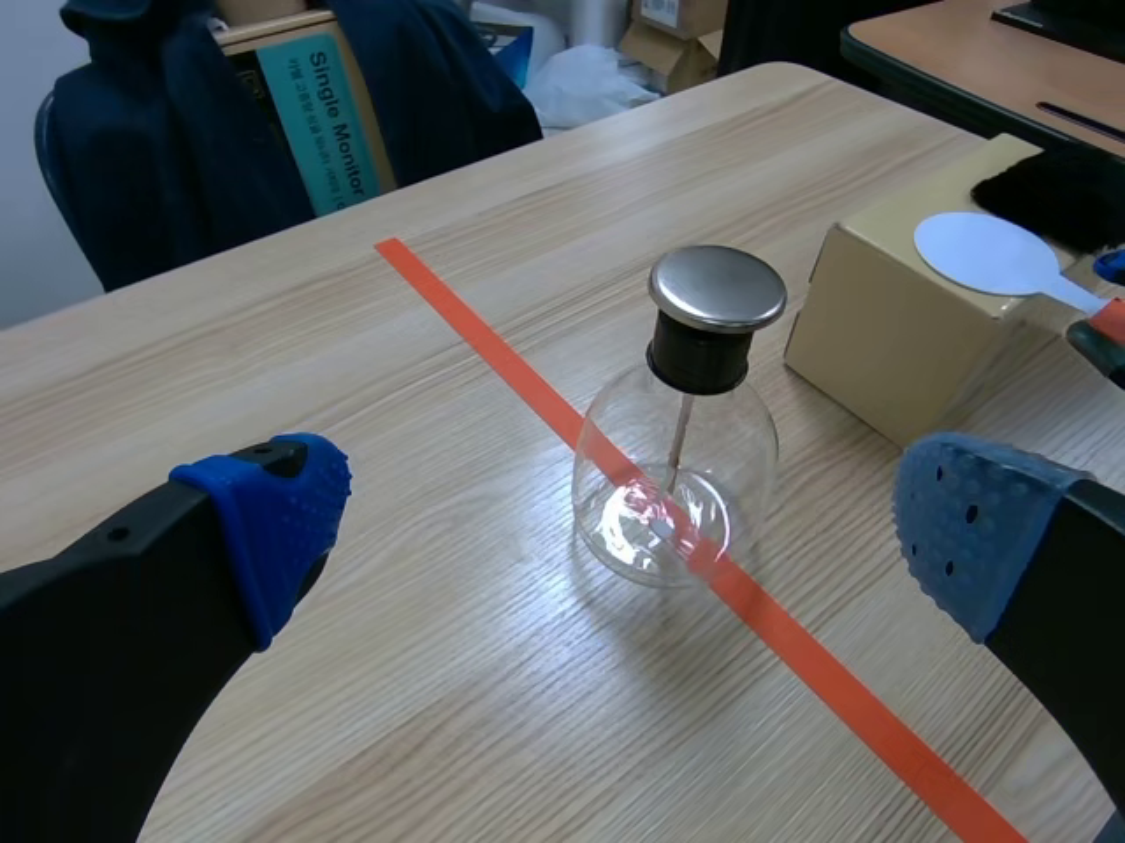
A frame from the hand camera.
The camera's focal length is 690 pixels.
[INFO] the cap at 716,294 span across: 4.1 centimeters
